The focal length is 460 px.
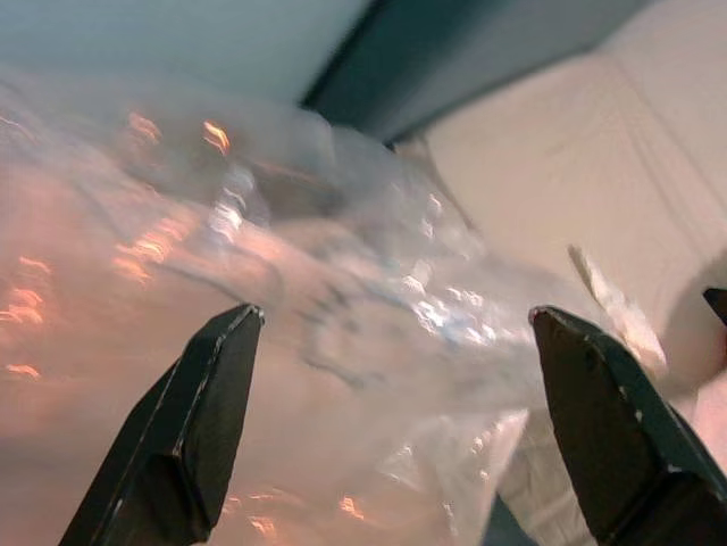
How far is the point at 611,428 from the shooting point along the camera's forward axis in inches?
3.07

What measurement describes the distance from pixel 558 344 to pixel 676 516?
3.8 centimetres

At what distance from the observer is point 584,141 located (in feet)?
2.53

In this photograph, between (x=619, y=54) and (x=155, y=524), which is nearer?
(x=155, y=524)

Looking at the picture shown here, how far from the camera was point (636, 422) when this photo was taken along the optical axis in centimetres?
7.2

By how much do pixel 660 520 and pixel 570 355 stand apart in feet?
0.10

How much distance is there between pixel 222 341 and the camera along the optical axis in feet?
0.28

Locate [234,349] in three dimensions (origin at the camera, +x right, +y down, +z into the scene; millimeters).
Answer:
(-26, 15, 91)

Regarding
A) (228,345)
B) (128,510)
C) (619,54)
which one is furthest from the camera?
(619,54)

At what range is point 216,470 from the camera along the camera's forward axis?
0.08 metres

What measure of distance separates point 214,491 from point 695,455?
0.251ft

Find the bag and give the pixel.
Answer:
(297, 286)

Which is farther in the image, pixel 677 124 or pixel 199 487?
pixel 677 124

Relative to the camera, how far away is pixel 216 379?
0.08 meters

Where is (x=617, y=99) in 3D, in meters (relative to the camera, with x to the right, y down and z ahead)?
(0.439, -0.305, 0.814)

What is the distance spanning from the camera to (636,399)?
2.94 inches

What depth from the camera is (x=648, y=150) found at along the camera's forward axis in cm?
80.4
